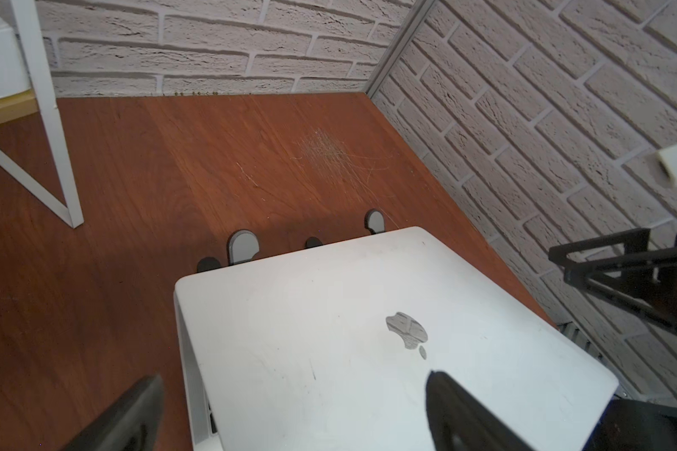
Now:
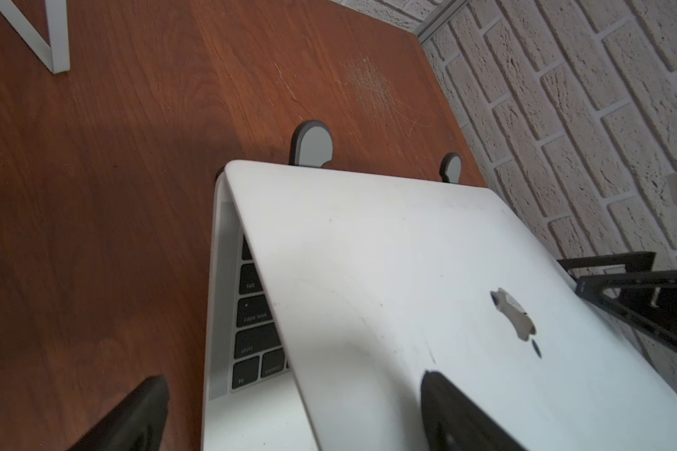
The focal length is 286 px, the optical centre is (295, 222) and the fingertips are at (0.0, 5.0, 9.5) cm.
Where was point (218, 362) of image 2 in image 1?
[198, 414]
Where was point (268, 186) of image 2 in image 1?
[204, 291]
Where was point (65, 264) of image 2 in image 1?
[92, 363]
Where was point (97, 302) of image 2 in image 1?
[117, 387]
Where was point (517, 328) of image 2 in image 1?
[406, 340]
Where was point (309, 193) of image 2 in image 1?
[234, 286]
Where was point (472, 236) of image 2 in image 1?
[382, 279]
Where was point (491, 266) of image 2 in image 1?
[392, 295]
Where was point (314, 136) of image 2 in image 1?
[242, 240]
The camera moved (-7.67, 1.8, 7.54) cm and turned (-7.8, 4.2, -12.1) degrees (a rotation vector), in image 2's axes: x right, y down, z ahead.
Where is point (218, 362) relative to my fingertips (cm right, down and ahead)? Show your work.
In image 1: (198, 414)
Lens distortion: small
With the camera's turn undone = (198, 414) rotated by (7.8, -4.2, 12.1) degrees = (149, 342)
Disparity in x = 149 - 218 = -69 px
Pixels from centre = 149 - 295 = -146 px
Depth = (focal length * move right - pixels from centre * move ahead) / disparity = (286 * (-7.67) - (-146) * 7.54) / (-69) = (-2193.62 - (-1100.84)) / (-69) = -1092.78 / (-69) = 15.8 cm
Right of the camera ~ -4.3 cm
Down from the camera ~ 7.3 cm
Offset = (right, down, depth) - fingertips = (-4.3, 7.3, 15.8) - (0.0, 5.0, 9.5) = (-4.3, 2.3, 6.3) cm
Would closing now pinch that exact spot? no
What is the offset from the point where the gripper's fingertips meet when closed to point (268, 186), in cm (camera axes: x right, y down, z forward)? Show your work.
In image 1: (204, 291)
Lens distortion: small
With the camera's turn undone = (204, 291) rotated by (7.8, -4.2, 12.1) degrees = (174, 230)
Disparity in x = 174 - 268 = -94 px
Pixels from centre = 174 - 295 = -121 px
Depth = (focal length * move right - pixels from centre * move ahead) / disparity = (286 * (-7.67) - (-121) * 7.54) / (-94) = (-2193.62 - (-912.34)) / (-94) = -1281.28 / (-94) = 13.6 cm
Right of the camera = (x - centre x) * depth / focal length = (268 - 295) * 13.6 / 286 = -1.3 cm
Down from the camera = (y - centre y) * depth / focal length = (186 - 222) * 13.6 / 286 = -1.7 cm
Offset = (right, down, depth) - fingertips = (-1.3, -1.7, 13.6) - (0.0, 5.0, 9.5) = (-1.3, -6.7, 4.1) cm
Would closing now pinch that exact spot? no
